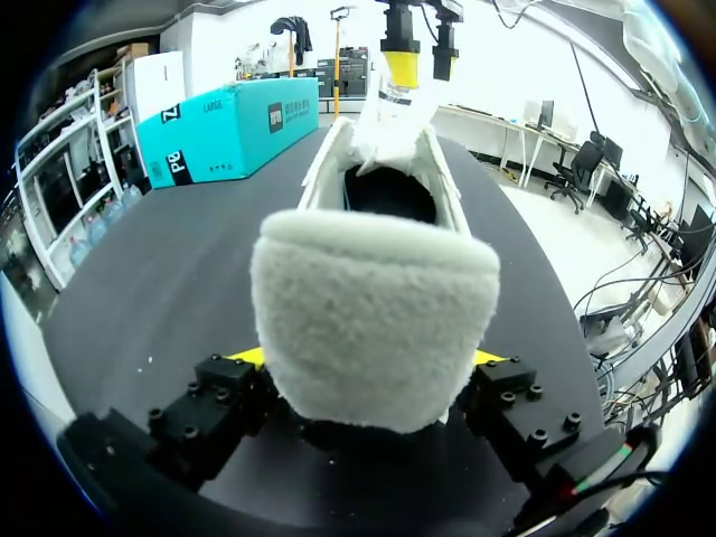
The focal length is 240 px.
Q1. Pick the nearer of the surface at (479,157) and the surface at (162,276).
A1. surface at (162,276)

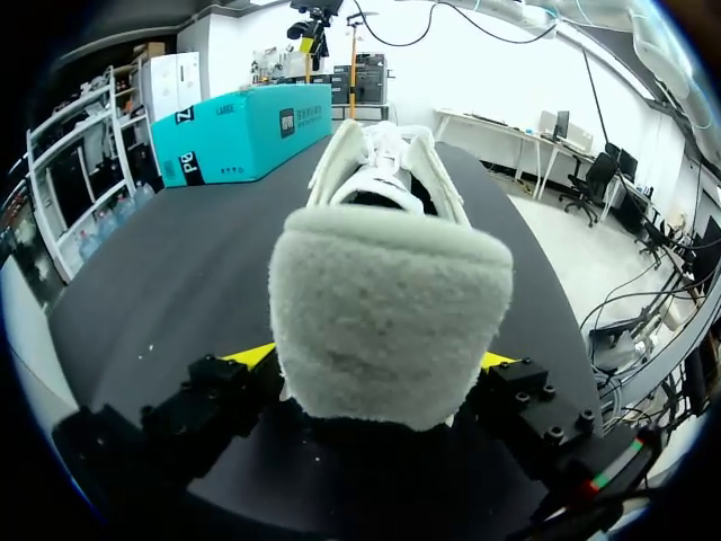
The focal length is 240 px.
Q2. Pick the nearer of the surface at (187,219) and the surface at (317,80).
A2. surface at (187,219)

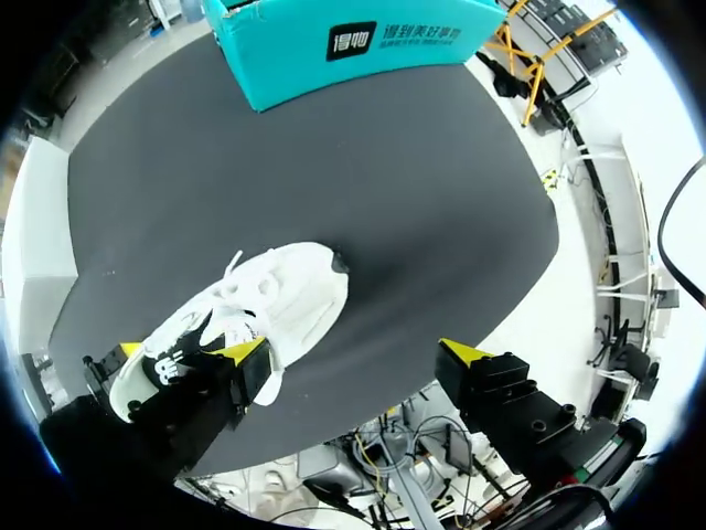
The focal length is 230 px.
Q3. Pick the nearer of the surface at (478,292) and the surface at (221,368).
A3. surface at (221,368)

